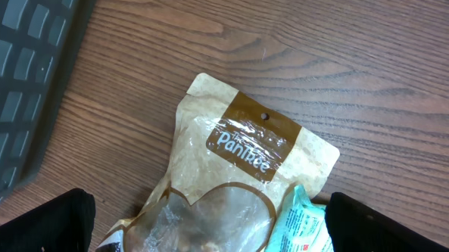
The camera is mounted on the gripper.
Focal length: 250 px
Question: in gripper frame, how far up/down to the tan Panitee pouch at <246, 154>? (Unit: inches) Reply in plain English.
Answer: The gripper's vertical error to the tan Panitee pouch at <246, 154>, expressed in its own frame, is 2.2in down.

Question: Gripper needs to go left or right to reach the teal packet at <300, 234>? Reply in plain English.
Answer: In this image, the teal packet at <300, 234> sits on the gripper's right.

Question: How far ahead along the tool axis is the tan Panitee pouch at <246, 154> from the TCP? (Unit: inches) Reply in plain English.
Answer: Moving straight along its axis, the tool tip reaches the level of the tan Panitee pouch at <246, 154> after 4.5in.

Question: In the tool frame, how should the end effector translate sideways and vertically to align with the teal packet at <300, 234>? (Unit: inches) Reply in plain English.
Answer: To line the gripper up with the teal packet at <300, 234> in its own frame, it should move 3.1in right and 4.2in down.

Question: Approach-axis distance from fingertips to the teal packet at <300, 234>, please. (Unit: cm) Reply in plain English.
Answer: The forward offset of the teal packet at <300, 234> from the gripper's fingertips along the gripper's pointing direction is 7.0cm.

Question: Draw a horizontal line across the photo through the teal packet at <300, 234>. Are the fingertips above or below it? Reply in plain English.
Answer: In the photo, the fingertips are above the teal packet at <300, 234>.

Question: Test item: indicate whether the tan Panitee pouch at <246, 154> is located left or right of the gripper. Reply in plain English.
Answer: To center on the tan Panitee pouch at <246, 154>, the arm must translate right.

